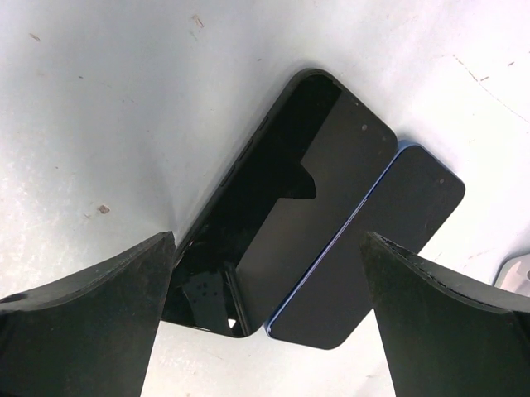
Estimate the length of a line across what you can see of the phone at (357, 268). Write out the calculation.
True size: about 14.6 cm
Edge pixels: (298, 343), (440, 163)
Size in the image = sqrt((440 - 298)^2 + (343 - 163)^2) = 229 px
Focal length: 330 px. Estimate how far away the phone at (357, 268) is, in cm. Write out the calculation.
Distance from the camera = focal length * true size / size in the image = 330 * 14.6 / 229 = 21.0 cm
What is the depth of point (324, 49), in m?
0.14
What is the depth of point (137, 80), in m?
0.12
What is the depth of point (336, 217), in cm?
17.9
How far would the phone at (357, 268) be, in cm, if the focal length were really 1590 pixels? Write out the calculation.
Distance from the camera = focal length * true size / size in the image = 1590 * 14.6 / 229 = 101.4 cm
